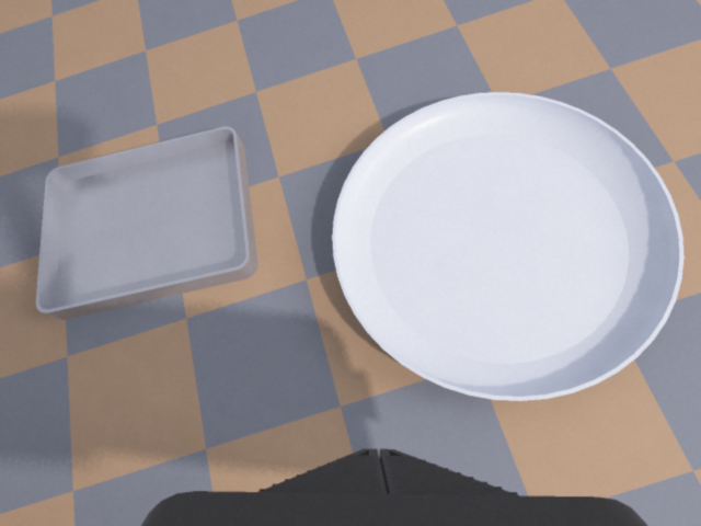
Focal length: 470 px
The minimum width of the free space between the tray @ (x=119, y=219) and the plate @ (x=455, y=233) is 3.9 cm.
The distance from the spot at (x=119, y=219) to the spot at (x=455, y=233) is 16.9 cm.
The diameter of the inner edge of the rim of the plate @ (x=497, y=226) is 13.9 cm.
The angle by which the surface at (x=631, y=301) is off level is 22°.
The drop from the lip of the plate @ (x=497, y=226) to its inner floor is 1.2 cm.
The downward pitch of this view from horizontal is 67°.
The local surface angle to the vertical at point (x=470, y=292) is 90°.
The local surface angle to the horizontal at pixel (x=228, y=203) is 0°.
